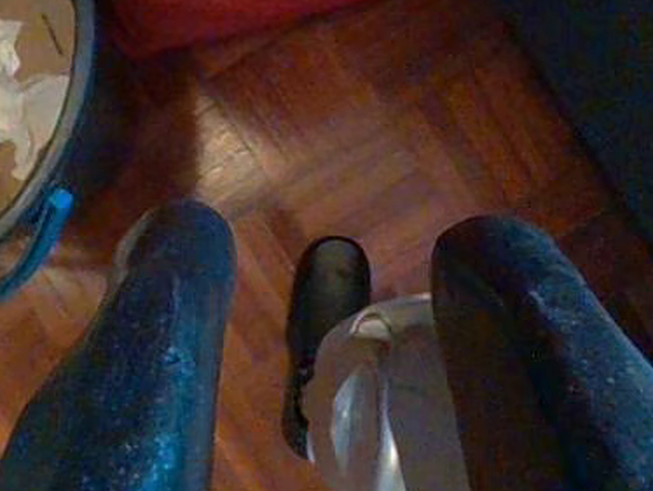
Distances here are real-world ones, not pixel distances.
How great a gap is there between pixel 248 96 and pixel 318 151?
8.1 centimetres

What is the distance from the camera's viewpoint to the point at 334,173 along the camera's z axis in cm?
63.8

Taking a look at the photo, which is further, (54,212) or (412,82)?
(412,82)

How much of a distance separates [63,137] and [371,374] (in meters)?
0.200

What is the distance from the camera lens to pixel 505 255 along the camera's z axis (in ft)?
0.290

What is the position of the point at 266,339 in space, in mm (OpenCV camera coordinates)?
(-58, 87, 644)

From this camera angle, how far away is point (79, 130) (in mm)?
358

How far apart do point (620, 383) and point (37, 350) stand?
0.644 metres

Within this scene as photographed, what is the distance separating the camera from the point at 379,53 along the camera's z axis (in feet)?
2.076

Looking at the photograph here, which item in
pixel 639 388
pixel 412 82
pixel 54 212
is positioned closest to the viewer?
pixel 639 388

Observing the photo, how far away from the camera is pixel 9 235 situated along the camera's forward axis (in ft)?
1.187

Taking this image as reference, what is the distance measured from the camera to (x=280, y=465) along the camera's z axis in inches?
25.54

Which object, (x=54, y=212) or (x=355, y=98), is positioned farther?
(x=355, y=98)

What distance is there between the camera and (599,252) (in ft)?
2.154

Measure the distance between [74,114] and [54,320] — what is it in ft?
1.090

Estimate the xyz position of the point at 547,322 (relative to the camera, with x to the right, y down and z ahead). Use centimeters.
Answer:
(2.3, 0.8, 7.5)

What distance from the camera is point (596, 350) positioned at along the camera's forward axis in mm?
70

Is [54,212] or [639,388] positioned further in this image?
[54,212]

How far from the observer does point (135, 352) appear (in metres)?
0.065

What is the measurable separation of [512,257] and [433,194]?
56.4 centimetres

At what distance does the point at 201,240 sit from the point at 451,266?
0.117ft

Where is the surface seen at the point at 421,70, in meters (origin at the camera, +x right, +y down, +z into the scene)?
(0.085, -0.160, 0.636)

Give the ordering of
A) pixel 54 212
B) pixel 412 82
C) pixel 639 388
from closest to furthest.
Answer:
1. pixel 639 388
2. pixel 54 212
3. pixel 412 82
